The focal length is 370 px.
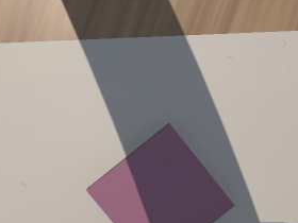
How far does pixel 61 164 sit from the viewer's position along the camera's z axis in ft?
0.648

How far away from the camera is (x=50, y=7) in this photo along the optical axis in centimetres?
19.8

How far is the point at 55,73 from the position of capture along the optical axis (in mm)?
198

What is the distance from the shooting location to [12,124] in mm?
197

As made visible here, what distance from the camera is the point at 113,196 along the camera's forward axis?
0.192m

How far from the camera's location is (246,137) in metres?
0.199

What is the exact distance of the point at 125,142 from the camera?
0.198 m

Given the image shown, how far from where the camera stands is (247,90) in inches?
7.86
